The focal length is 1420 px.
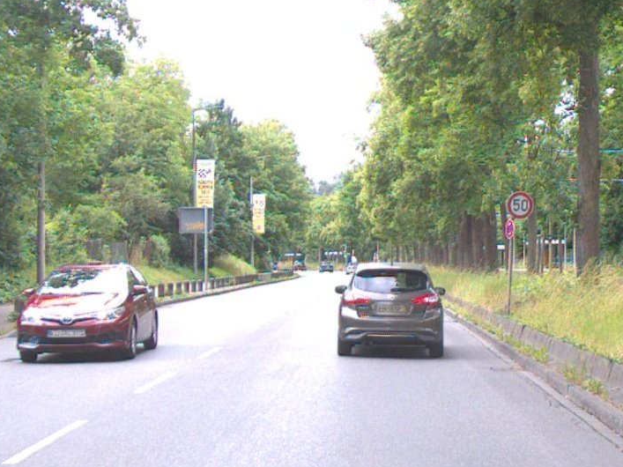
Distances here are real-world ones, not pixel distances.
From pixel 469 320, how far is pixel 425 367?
595 inches

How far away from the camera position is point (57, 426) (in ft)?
43.7

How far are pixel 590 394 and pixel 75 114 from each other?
40.0m

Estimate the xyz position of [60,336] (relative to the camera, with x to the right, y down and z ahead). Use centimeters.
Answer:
(-383, 150, 2213)

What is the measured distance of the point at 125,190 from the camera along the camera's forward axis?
80583mm

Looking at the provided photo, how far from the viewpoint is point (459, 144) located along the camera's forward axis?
156ft

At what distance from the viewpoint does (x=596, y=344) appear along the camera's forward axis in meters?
19.6

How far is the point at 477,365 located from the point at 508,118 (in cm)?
2678

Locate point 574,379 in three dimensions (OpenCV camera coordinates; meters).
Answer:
(3.24, 1.71, 17.30)

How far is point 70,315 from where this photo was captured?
22.6 metres

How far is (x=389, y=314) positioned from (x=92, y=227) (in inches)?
2023

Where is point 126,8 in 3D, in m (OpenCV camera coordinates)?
(-4.73, -5.50, 37.03)

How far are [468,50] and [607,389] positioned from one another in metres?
19.8

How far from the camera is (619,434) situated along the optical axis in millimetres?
12957

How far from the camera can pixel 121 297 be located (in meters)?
23.2

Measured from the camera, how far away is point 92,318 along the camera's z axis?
2262 centimetres

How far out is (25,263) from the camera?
178 ft
